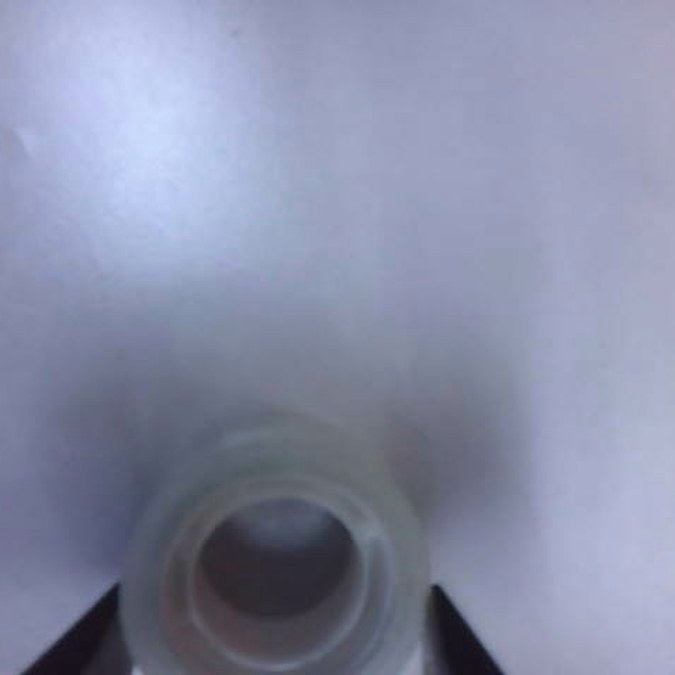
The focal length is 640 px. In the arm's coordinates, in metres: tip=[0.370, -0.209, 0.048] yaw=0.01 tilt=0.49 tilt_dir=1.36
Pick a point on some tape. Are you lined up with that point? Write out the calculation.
Tape: at (276, 563)
Going straight down, the gripper lands at: (275, 561)
Gap right in the picture ~ 0.001 m
Gap up in the picture ~ 0.000 m
Picture right, in the arm's axes = (cos(yaw), sin(yaw)) = (cos(0.01), sin(0.01)) = (1.000, 0.010)
Picture up, in the arm's axes = (-sin(yaw), cos(yaw)) = (-0.010, 1.000)
Move = gap right * picture right + gap up * picture up = 0.001 * (1.000, 0.010) + 0.000 * (-0.010, 1.000) = (0.001, 0.000) m
New position = tip + move = (0.370, -0.209) + (0.001, 0.000) = (0.371, -0.209) m
Length of the move = sqrt(0.001**2 + 0.000**2) = 0.001 m
Lined up (within 0.02 m)? 0.001 < 0.02, so yes
